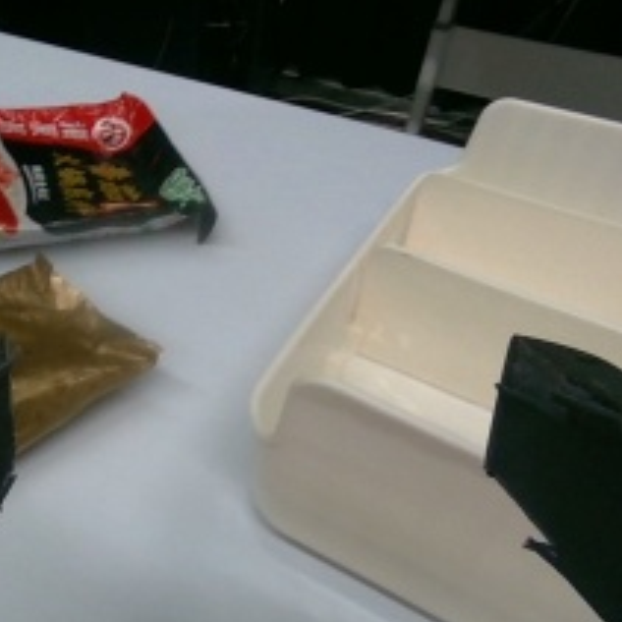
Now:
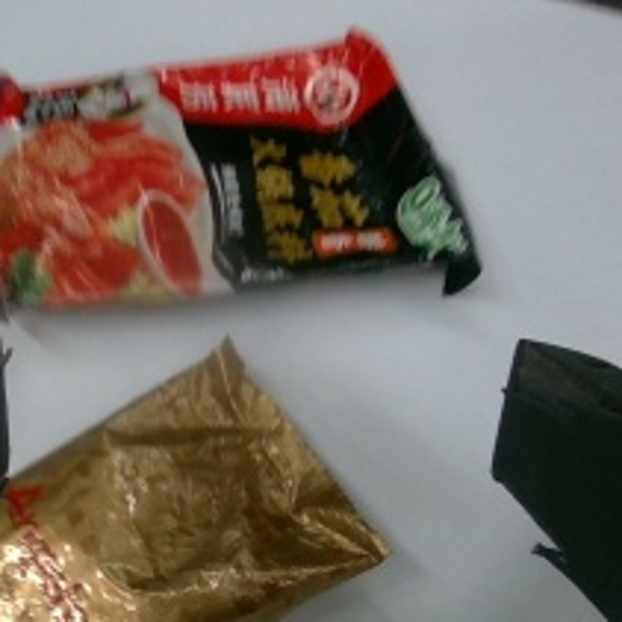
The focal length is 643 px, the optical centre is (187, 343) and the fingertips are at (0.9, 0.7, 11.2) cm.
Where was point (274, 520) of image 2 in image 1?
[79, 351]
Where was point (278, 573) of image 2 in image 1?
[82, 372]
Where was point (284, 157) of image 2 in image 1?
[78, 164]
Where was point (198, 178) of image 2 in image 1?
[14, 170]
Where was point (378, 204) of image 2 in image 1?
[146, 187]
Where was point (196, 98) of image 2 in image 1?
[9, 127]
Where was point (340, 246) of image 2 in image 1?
[120, 207]
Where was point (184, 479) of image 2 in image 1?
[9, 327]
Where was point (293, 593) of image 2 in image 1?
[93, 383]
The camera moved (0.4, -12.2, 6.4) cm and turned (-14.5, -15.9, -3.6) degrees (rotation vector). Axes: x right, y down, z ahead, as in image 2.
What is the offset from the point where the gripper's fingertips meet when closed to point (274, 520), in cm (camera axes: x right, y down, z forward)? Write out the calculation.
Match in image 1: (79, 351)
Lens distortion: small
Without the rotation = (79, 351) rotated by (14.5, 15.9, 3.6) degrees = (264, 184)
Shift in y = 184 - 520 = -336 px
Pixels from centre = 184 - 343 = -159 px
Depth = (focal length * move down - pixels from centre * move ahead) / shift = (643 * (-12.2) - (-159) * 6.4) / (-336) = (-7844.6 - (-1017.6)) / (-336) = -6827 / (-336) = 20.3 cm
Right of the camera = (x - centre x) * depth / focal length = (274 - 187) * 20.3 / 643 = 2.7 cm
Down from the camera = (y - centre y) * depth / focal length = (520 - 343) * 20.3 / 643 = 5.6 cm
From the fingertips = (right, down, depth) - fingertips = (2.7, 5.6, 20.3) - (0.9, 0.7, 11.2) = (1.8, 4.9, 9.1) cm
Between the fingers? no
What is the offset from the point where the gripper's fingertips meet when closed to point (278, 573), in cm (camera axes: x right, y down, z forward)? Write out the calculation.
Match in image 1: (82, 372)
Lens distortion: small
Without the rotation = (82, 372) rotated by (14.5, 15.9, 3.6) degrees = (266, 206)
Shift in y = 206 - 573 = -367 px
Pixels from centre = 206 - 343 = -137 px
Depth = (focal length * move down - pixels from centre * move ahead) / shift = (643 * (-12.2) - (-137) * 6.4) / (-367) = (-7844.6 - (-876.8)) / (-367) = -6967.8 / (-367) = 19.0 cm
Right of the camera = (x - centre x) * depth / focal length = (278 - 187) * 19.0 / 643 = 2.7 cm
Down from the camera = (y - centre y) * depth / focal length = (573 - 343) * 19.0 / 643 = 6.8 cm
From the fingertips = (right, down, depth) - fingertips = (2.7, 6.8, 19.0) - (0.9, 0.7, 11.2) = (1.8, 6.1, 7.8) cm
Between the fingers? no
